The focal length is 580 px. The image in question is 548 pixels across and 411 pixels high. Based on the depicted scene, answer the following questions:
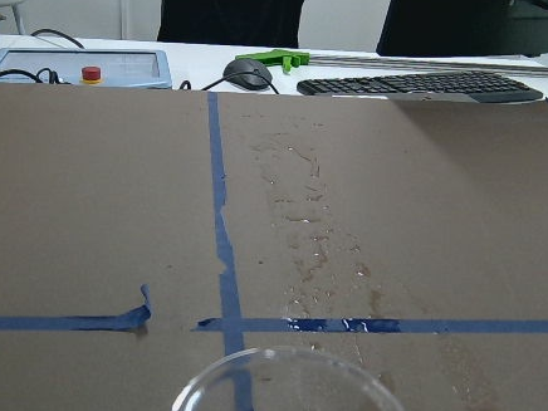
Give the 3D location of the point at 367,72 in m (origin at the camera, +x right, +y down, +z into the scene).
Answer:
(0.191, -0.273, 1.201)

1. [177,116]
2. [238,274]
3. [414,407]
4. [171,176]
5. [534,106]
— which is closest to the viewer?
[414,407]

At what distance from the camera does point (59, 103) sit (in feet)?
1.86

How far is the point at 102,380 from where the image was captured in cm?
25.7

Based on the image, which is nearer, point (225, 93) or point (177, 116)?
point (177, 116)

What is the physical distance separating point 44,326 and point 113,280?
49mm

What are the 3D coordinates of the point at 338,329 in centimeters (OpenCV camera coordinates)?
(3.3, 6.5, 30.7)

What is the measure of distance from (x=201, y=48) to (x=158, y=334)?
1.07 metres

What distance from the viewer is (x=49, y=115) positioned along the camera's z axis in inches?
21.29

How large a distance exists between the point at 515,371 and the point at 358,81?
32.59 inches

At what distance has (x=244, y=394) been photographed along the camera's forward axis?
26.1cm

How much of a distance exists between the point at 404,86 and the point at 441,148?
21.00 inches

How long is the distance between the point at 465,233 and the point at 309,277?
0.435 ft

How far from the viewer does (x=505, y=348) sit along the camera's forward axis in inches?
12.15

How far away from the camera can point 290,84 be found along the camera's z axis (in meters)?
1.07

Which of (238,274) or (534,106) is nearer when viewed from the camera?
(238,274)

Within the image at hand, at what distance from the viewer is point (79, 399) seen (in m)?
0.25

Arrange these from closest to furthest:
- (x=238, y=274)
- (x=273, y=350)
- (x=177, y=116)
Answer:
(x=273, y=350) < (x=238, y=274) < (x=177, y=116)

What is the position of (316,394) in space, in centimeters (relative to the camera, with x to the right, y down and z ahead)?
(1.9, 8.5, 26.5)

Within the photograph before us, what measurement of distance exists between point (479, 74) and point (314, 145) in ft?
2.48

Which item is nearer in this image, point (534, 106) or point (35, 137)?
point (35, 137)

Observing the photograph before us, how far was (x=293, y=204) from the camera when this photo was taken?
1.401ft

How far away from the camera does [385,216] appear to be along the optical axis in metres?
0.42
